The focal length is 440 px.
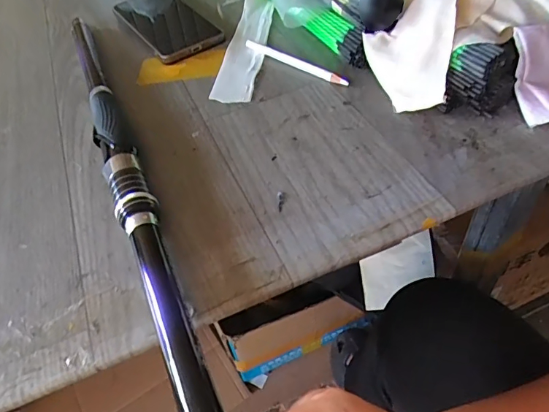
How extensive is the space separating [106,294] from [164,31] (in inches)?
12.99

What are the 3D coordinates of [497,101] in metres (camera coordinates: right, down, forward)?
(0.177, -0.083, 0.346)

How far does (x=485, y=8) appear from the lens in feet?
1.200

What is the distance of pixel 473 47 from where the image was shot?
340 mm

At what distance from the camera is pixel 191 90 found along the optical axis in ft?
1.365

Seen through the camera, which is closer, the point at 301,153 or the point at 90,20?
the point at 301,153

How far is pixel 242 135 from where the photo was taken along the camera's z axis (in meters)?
0.365

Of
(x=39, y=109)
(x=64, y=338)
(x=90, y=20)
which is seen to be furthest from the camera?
(x=90, y=20)

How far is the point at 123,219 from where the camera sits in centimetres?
29.2

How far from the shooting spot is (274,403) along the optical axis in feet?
2.830

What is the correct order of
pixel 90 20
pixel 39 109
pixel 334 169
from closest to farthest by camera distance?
pixel 334 169 → pixel 39 109 → pixel 90 20

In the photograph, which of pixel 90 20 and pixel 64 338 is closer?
pixel 64 338

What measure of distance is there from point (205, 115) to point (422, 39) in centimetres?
19.5

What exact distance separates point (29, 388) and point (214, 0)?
480 millimetres

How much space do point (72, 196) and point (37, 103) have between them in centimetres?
15.4

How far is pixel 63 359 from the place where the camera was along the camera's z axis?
0.818ft

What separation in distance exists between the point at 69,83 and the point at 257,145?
0.225m

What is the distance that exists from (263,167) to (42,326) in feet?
0.599

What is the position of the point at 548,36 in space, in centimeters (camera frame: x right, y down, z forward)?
(21.5, -13.3, 34.3)

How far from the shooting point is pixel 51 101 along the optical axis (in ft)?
1.413

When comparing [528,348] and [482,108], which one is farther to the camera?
[528,348]

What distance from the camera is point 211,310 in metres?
0.260

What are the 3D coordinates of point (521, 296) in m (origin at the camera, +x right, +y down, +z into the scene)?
(0.522, 0.192, 0.922)
